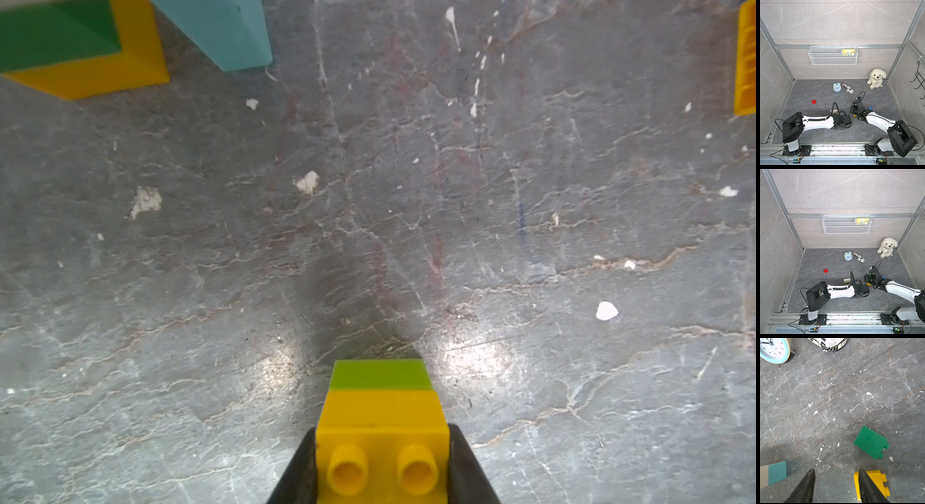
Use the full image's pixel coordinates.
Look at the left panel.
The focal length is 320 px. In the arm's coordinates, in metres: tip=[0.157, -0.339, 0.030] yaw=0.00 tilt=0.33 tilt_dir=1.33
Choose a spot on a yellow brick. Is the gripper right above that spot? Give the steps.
Yellow brick: at (381, 471)
Where the gripper would land: (382, 450)
Offset right in the image ≈ -0.002 m
Offset up in the image ≈ 0.011 m (measured in the arm's xy plane; from this camera angle, the point appears below the landing spot)
Image right, in the arm's axes = (cos(yaw), sin(yaw)) = (cos(0.00), sin(0.00)) = (1.000, 0.000)
Image up, in the arm's axes = (-sin(yaw), cos(yaw)) = (0.000, 1.000)
Move = offset right × image right + offset up × image up = -0.002 × (1.000, 0.000) + 0.011 × (0.000, 1.000) = (-0.002, 0.011) m
Goal = tip + move = (0.157, -0.339) + (-0.002, 0.011) = (0.155, -0.328) m
Length of the move = √((-0.002)² + 0.011²) = 0.011 m
Lined up (within 0.02 m)? 0.011 < 0.02, so yes
